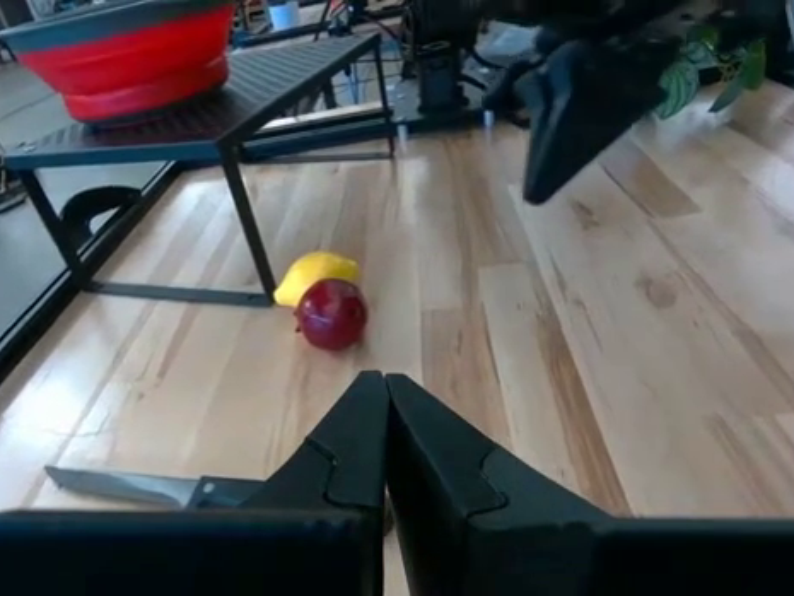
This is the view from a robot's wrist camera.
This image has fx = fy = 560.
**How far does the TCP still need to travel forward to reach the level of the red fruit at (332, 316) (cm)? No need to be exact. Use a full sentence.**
To be level with the red fruit at (332, 316), the gripper must still advance 24 centimeters.

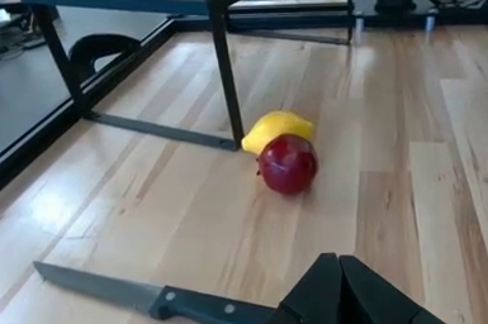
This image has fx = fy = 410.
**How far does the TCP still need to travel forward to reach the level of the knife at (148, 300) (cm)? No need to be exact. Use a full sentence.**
To be level with the knife at (148, 300), the gripper must still advance 12 centimeters.

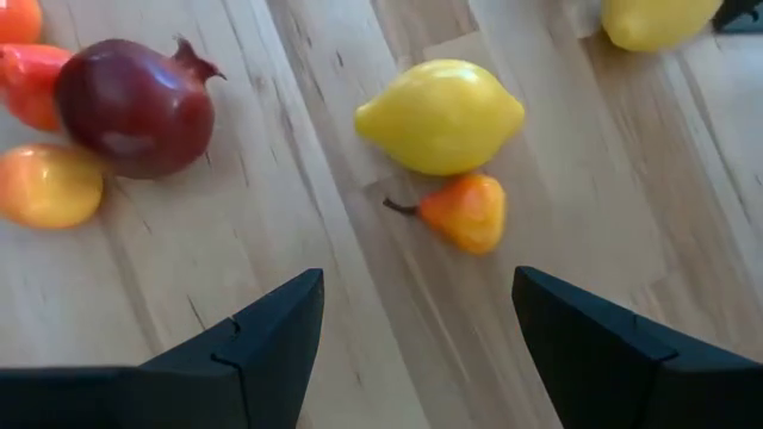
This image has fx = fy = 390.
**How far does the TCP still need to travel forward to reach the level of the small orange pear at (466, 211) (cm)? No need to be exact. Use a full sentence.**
To be level with the small orange pear at (466, 211), the gripper must still advance 4 centimeters.

